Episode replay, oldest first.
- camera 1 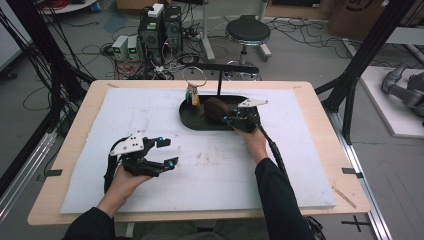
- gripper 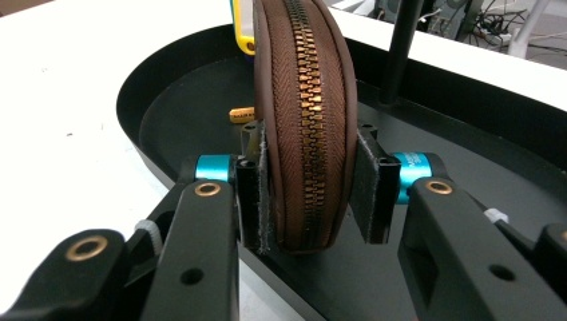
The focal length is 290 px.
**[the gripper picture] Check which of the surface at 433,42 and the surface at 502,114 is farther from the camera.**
Probably the surface at 433,42.

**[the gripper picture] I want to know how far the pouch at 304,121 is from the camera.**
Depth: 81 millimeters.

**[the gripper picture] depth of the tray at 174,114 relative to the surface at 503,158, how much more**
Roughly 47 millimeters farther from the camera.

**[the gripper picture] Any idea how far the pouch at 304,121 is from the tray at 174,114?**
About 154 millimeters.

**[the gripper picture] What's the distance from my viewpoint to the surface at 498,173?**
Close to 156 millimeters.

